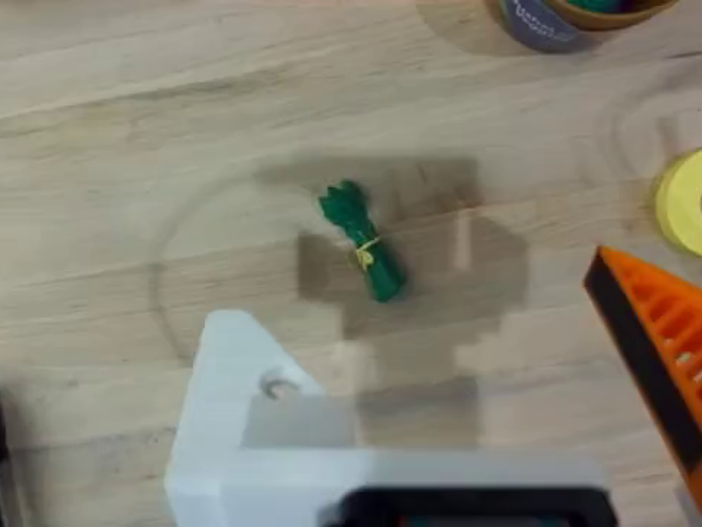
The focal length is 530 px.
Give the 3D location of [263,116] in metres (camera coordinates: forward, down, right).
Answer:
(0.455, -0.126, -0.075)

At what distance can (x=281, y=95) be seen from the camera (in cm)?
45.6

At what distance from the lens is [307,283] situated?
0.448 metres

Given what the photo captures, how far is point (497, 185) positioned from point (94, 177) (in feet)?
1.126

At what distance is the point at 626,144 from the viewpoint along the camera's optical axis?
1.482 feet

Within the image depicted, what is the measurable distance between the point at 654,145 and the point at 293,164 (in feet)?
0.996

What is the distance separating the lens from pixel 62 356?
0.444 meters

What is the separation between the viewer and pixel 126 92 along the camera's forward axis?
1.493 feet

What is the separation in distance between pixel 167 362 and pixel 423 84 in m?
0.319

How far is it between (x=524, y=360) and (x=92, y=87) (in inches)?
17.06

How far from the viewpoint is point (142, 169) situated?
0.453 meters

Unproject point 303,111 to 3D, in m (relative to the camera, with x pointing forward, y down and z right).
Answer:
(0.455, -0.129, -0.041)

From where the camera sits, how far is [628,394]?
443mm

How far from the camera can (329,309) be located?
0.447m

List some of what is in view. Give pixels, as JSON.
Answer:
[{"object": "bare white holder", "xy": [243, 417]}]
